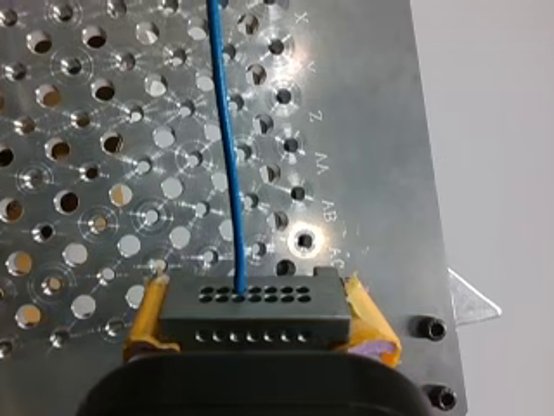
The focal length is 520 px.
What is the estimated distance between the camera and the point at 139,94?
7.91 inches

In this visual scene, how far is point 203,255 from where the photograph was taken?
0.674 feet

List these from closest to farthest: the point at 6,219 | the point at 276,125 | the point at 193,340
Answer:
the point at 193,340 < the point at 6,219 < the point at 276,125

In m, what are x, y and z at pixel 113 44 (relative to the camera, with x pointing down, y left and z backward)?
(-0.063, 0.063, -0.199)

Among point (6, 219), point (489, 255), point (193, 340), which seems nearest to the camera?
point (193, 340)

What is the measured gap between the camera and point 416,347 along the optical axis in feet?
0.742

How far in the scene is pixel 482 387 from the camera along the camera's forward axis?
254 mm

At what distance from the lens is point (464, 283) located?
0.825ft

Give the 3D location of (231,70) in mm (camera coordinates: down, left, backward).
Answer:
(-55, 19, -210)

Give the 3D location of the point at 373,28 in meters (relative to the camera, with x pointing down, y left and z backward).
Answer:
(-0.076, -0.040, -0.226)

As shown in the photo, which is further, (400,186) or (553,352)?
(553,352)

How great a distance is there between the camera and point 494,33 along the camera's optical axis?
0.843 ft

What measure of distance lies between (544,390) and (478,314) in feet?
0.181

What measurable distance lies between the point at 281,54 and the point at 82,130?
0.085 m

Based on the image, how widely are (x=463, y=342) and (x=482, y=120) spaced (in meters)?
0.106

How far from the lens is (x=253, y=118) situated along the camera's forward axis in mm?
212

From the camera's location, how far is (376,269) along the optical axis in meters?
0.223

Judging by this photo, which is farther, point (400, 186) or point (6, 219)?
point (400, 186)

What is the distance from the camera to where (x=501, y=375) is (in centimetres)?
25.7

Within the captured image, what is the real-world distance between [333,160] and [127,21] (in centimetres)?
9.8

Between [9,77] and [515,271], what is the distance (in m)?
0.239

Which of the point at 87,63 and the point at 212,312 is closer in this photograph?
the point at 212,312
